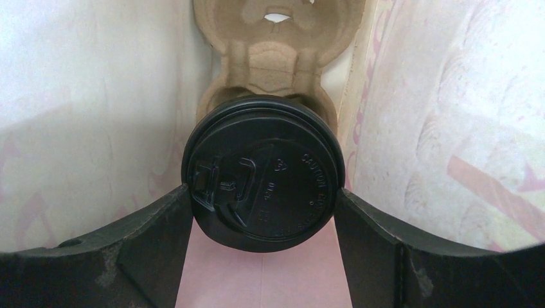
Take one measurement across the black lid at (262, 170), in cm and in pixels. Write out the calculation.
Actual size ~ 8.4 cm
Endpoints: (239, 98), (288, 247)
Size in pixels = sqrt((288 - 239)**2 + (247 - 98)**2) = 157 px
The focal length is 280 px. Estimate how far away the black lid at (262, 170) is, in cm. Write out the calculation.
Distance = focal length * actual size / size in pixels = 280 * 8.4 / 157 = 15.0 cm
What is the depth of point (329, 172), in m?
0.140
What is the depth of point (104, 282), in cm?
6.6
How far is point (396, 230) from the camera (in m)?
0.086
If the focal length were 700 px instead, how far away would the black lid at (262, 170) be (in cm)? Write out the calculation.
Distance = focal length * actual size / size in pixels = 700 * 8.4 / 157 = 37.5 cm
